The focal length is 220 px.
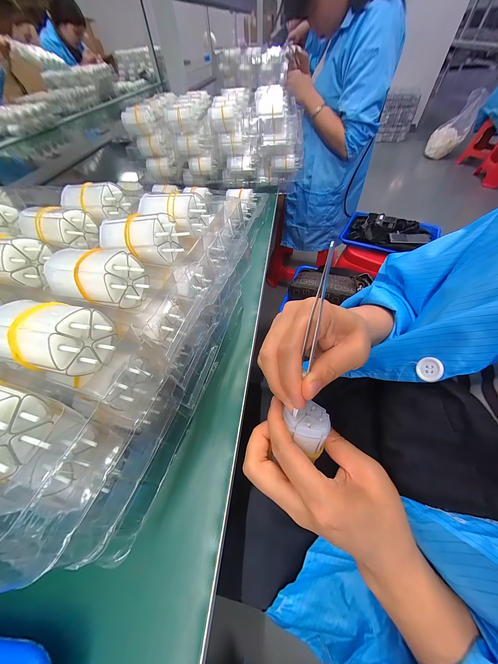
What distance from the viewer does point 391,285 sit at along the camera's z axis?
0.291 m

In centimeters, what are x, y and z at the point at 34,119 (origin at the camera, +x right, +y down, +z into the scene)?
(-109.4, -108.0, 111.4)

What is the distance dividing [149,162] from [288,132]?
334mm

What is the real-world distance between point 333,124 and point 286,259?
898mm

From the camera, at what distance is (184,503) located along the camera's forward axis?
0.197 meters

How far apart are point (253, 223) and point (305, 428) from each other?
40.8cm

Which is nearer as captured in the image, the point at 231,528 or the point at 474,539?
the point at 474,539

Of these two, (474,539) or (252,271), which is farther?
(252,271)

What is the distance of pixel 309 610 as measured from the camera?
258mm

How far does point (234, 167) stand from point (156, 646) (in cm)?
71.9

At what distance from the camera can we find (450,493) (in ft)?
0.532

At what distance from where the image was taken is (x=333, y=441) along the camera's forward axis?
181 mm

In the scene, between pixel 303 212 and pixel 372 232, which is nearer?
pixel 372 232

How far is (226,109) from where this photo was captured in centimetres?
45.9

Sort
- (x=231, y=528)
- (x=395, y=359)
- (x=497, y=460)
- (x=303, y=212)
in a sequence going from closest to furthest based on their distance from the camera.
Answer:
(x=497, y=460) → (x=395, y=359) → (x=231, y=528) → (x=303, y=212)

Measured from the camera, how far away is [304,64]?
78.3cm

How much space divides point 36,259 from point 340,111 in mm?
981

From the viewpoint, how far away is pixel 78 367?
12.6 cm

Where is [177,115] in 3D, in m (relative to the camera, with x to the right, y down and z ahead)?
(-0.153, -0.466, 0.472)

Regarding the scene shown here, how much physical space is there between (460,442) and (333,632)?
298 mm

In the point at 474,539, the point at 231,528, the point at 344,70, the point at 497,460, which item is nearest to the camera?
the point at 474,539

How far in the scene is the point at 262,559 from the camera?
0.916 feet

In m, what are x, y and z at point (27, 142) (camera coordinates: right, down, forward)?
(-1.123, -0.962, 1.107)
